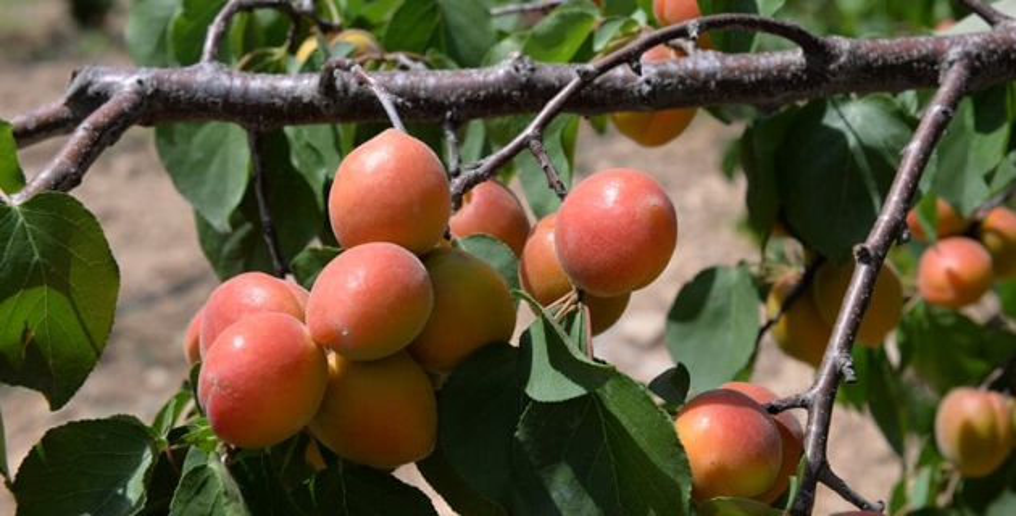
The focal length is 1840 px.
Query: Estimate the camera's range to the apricot seen at [262, 381]. I need it in meters. Leave out the unit.
Result: 0.576
Query: From this vantage point, how far off is the green leaf seen at [839, 170] in meters? Leave out the unit.
Result: 0.822
Query: I want the one farther from the camera, the dark green leaves seen at [713, 326] or the cluster of apricot seen at [407, 300].
Result: dark green leaves
Query: Estimate depth: the point at [470, 8]. I need it in meters. Leave out the unit.
Result: 0.912
Query: the point at [144, 52] vs the twig seen at [263, 202], which is further away
Result: point at [144, 52]
